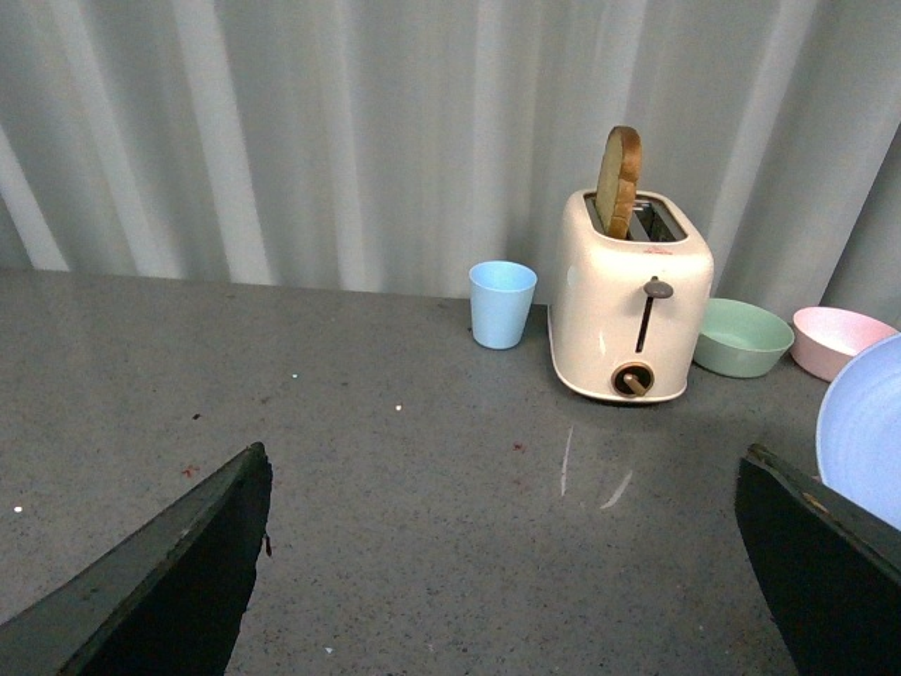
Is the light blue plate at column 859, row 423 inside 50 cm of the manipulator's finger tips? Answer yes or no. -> yes
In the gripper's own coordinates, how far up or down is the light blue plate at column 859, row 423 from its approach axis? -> down by 14.4 cm
